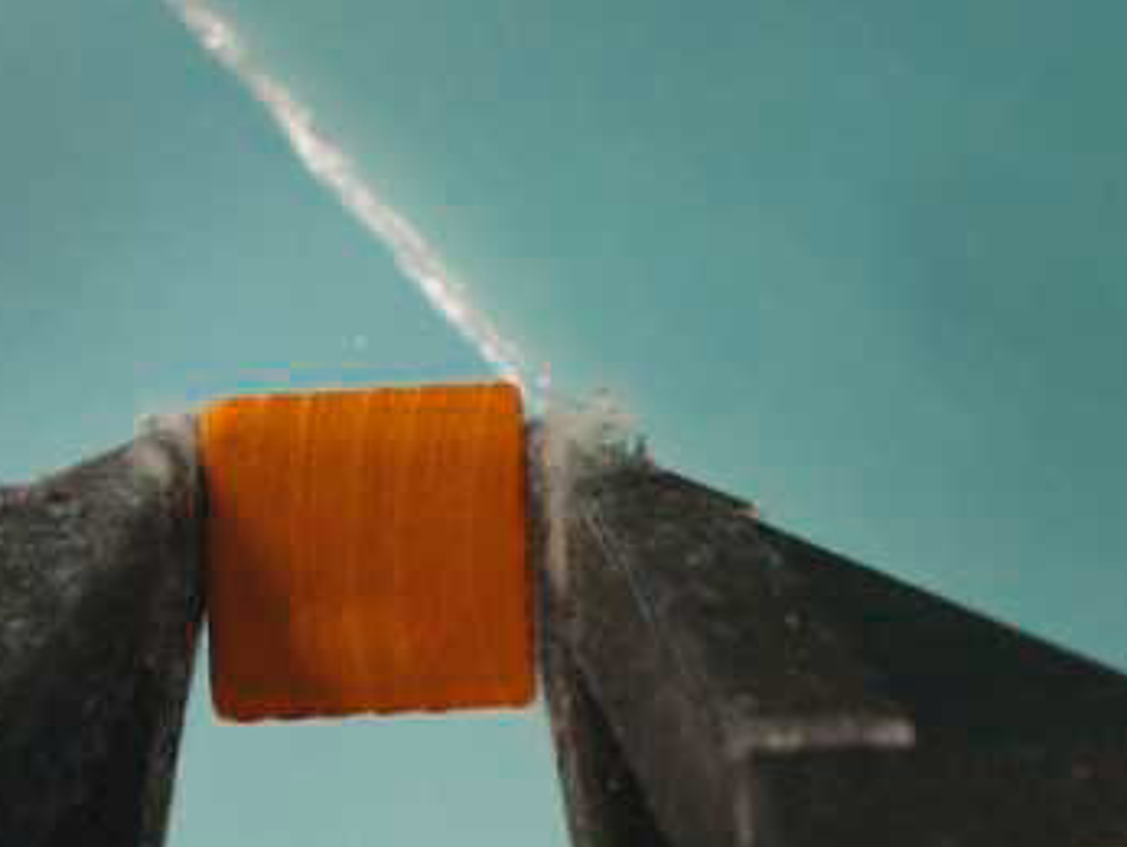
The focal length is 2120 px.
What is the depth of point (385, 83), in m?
0.336
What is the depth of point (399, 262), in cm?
33.5
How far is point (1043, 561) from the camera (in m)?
0.311
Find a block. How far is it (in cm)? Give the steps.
Pixel: (366, 545)
Opposite edges: (359, 388), (378, 714)
Size in pixels = √((378 − 359)² + (714 − 388)²) = 327 px
True size ≈ 2.1 cm
Distance from the camera = focal length × true size / size in pixels = 2120 × 2.1 / 327 = 13.6 cm
